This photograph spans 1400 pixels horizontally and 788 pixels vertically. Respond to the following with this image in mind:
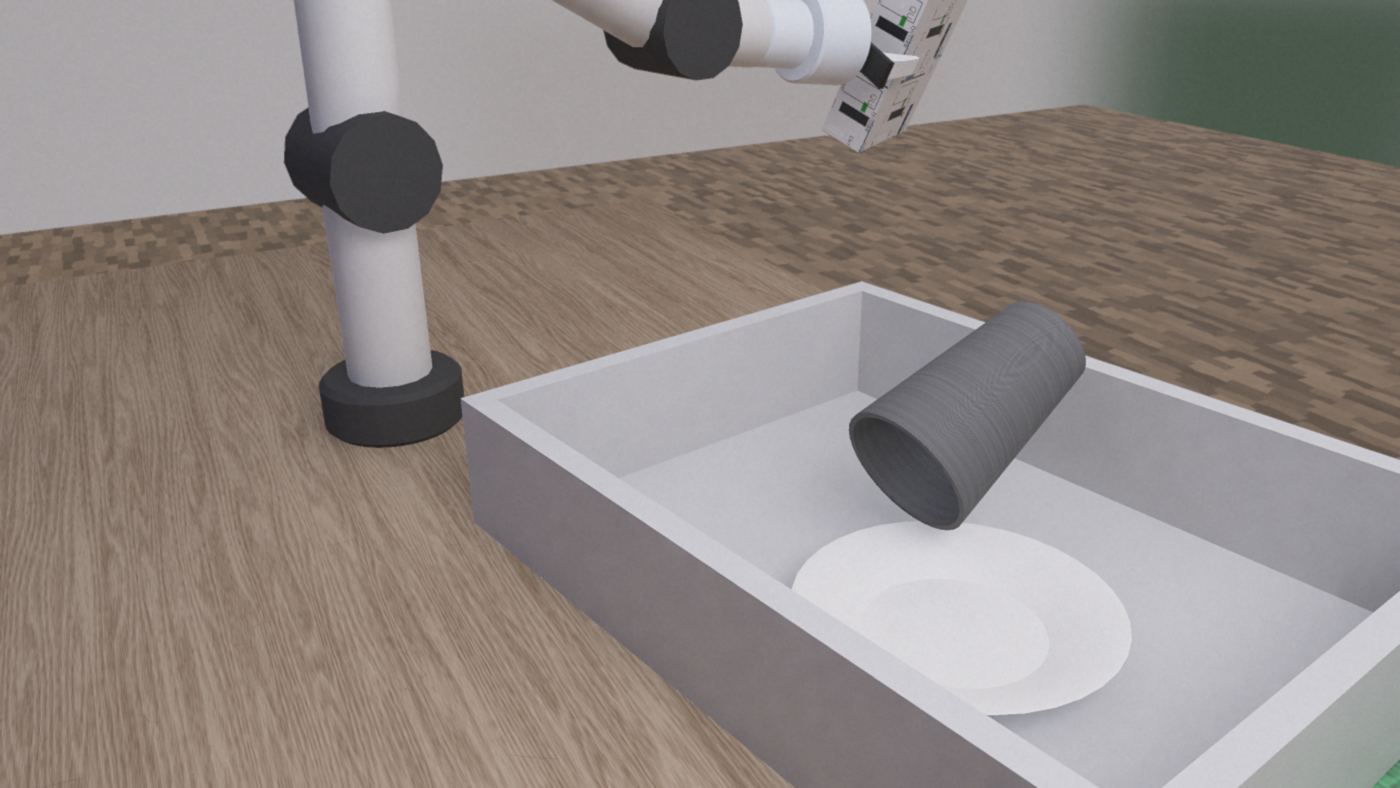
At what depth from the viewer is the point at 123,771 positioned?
448 mm

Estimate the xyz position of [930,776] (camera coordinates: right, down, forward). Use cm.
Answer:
(7.5, 12.5, 36.9)

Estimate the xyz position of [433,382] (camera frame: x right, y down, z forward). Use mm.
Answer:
(-169, -7, 714)

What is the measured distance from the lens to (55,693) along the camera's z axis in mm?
493

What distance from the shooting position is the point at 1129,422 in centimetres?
60.8

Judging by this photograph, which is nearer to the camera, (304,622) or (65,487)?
(304,622)

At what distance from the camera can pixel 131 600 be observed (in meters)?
0.558

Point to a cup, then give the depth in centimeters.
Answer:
[967,413], 53.3 centimeters

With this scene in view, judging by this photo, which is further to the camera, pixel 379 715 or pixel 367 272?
pixel 367 272

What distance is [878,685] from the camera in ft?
1.240

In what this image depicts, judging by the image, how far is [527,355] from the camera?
84.8 cm

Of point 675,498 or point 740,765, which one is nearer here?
point 740,765

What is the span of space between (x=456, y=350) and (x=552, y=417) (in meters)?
0.267

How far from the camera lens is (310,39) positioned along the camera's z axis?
626mm

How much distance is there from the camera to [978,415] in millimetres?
534

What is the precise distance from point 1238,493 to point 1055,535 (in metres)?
0.092

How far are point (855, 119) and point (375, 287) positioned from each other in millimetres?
437

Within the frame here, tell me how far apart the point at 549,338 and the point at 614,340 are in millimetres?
52
